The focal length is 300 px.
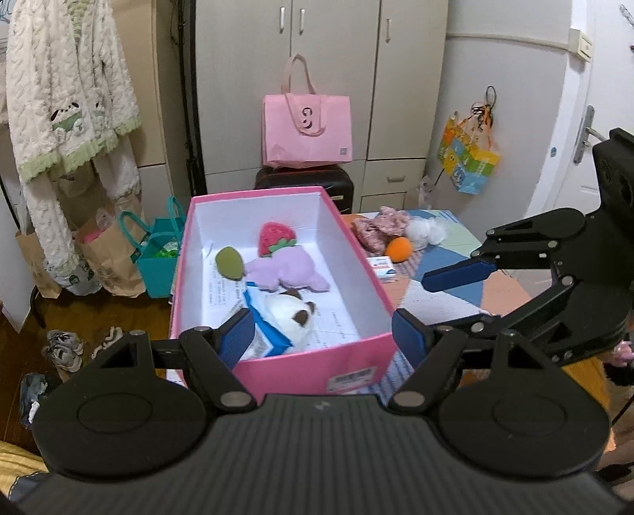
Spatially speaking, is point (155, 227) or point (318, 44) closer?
point (318, 44)

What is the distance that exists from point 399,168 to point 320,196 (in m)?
1.026

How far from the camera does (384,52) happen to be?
3.244 ft

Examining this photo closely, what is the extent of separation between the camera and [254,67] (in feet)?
2.953

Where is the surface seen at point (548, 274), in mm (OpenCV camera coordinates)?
(1043, 135, 1052)

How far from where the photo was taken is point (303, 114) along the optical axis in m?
0.980

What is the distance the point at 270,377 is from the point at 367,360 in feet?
0.294

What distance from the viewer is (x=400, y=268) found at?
0.482 m

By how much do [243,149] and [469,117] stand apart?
35.02 inches

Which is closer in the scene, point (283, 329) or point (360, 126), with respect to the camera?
point (283, 329)

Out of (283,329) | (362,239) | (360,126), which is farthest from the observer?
(360,126)

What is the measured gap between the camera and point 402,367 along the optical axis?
1.080 ft

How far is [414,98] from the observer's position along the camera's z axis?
3.786ft

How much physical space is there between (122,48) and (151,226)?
773 millimetres

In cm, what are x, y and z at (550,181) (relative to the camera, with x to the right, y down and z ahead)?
(77.3, -21.2, 75.1)

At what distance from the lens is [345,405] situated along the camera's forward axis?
0.180ft

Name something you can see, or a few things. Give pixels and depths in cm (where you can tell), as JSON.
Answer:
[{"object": "pink box", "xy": [317, 367], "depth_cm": 24.0}, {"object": "counter", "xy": [448, 293]}]

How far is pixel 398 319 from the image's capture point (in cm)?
13.6
